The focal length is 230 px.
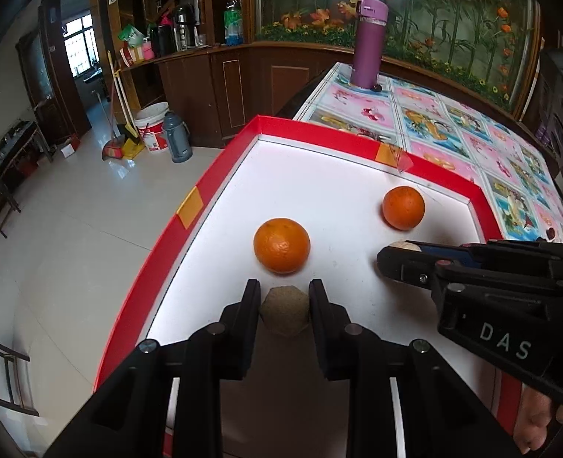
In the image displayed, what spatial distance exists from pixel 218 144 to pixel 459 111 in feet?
4.607

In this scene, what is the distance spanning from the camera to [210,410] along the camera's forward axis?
4.2cm

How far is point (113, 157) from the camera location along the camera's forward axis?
151.5 cm

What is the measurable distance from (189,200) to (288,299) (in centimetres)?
8.5

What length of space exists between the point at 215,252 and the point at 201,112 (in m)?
1.428

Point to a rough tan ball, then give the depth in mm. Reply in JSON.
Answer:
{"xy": [284, 315], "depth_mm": 99}

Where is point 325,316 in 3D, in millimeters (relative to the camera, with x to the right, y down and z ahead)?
(17, 35, 84)

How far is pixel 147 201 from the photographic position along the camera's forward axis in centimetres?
118.0

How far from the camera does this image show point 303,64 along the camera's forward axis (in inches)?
39.20

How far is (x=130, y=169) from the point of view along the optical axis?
138.1 cm

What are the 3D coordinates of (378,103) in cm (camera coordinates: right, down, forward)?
(17.5, -22.7, 33.8)

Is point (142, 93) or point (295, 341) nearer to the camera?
point (295, 341)

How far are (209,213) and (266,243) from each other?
63 millimetres

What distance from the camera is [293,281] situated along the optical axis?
13.1 centimetres

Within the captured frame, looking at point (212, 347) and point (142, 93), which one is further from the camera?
point (142, 93)

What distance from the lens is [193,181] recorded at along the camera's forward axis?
1.272 m

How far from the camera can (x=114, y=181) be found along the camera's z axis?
4.302ft

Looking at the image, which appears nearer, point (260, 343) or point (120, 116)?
point (260, 343)
